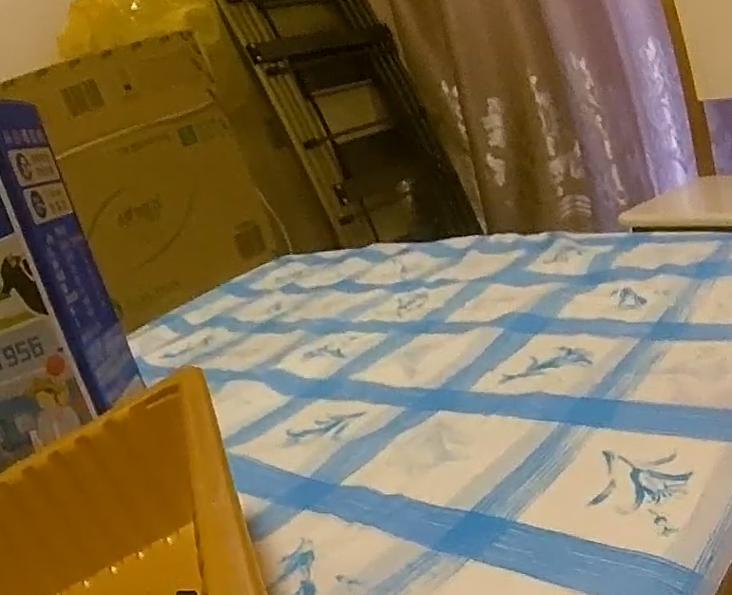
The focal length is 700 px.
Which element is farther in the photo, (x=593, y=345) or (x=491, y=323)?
(x=491, y=323)

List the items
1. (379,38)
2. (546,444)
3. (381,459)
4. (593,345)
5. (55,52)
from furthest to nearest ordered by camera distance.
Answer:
1. (379,38)
2. (55,52)
3. (593,345)
4. (381,459)
5. (546,444)

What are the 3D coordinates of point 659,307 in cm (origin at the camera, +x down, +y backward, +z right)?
(-0.1, -48.4, 21.2)

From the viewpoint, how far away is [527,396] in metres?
0.410

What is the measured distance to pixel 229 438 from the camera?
47.8 cm

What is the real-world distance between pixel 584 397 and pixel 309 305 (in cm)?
43.6

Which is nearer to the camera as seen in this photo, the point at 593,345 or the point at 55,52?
the point at 593,345

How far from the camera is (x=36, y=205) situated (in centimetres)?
43.5

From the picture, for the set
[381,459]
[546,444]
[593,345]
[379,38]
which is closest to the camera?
[546,444]

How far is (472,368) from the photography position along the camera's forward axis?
1.562 feet

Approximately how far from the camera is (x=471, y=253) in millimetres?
796

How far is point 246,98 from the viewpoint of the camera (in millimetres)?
1517

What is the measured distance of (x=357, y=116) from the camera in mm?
1771

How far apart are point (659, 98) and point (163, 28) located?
101.0 cm

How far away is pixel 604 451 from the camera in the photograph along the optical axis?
12.77 inches

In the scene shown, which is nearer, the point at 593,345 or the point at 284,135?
the point at 593,345

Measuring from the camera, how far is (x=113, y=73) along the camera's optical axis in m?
0.937

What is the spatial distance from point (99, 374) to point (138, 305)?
0.528 metres

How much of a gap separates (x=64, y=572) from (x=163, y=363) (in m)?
0.457

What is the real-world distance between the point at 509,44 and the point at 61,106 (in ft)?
3.662

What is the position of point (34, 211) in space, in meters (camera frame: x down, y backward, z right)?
(-0.063, -0.431, -0.213)

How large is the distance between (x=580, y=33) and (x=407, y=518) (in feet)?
4.643

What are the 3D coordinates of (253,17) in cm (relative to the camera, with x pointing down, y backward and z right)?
(-67.0, -158.4, -23.4)
